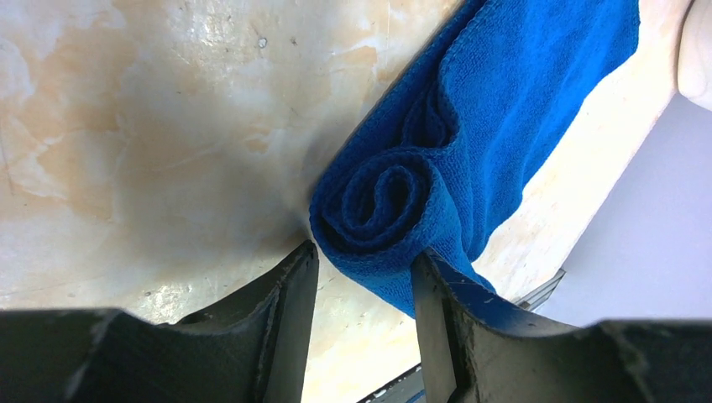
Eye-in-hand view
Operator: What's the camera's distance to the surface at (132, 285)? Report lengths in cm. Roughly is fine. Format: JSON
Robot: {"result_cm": 10}
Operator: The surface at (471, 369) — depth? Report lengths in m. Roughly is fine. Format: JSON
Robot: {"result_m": 0.07}
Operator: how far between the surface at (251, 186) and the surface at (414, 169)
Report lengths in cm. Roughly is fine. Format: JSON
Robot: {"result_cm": 6}
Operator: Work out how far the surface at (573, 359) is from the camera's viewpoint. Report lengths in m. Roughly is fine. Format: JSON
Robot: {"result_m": 0.04}
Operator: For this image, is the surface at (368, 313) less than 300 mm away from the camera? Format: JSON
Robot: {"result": true}
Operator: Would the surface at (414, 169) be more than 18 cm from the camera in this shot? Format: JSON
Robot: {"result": false}
